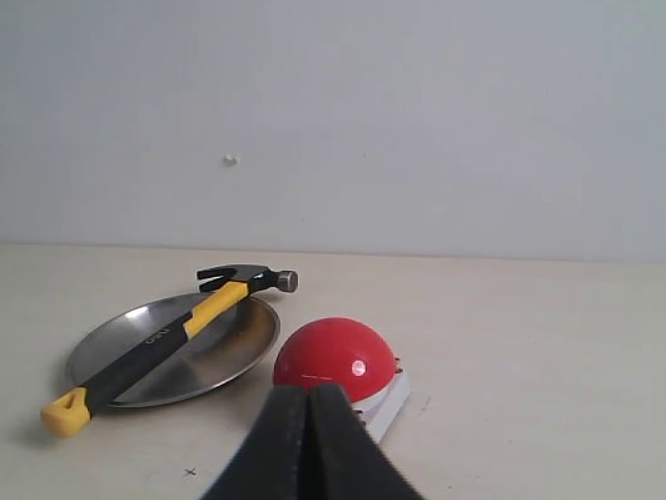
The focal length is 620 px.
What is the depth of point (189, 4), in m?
0.712
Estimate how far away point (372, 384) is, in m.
0.439
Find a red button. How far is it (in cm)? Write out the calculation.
Location: (333, 355)
Opposite edges: (289, 337), (405, 402)
Span in the image = √((405 − 289)² + (402 − 337)²) = 133 px
Actual span ≈ 10.3 cm
Depth = focal length × actual span ÷ span in the image = 620 × 10.3 ÷ 133 = 48.0 cm
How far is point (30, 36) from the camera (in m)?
0.821
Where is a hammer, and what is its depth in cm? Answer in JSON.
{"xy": [152, 346], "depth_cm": 55.0}
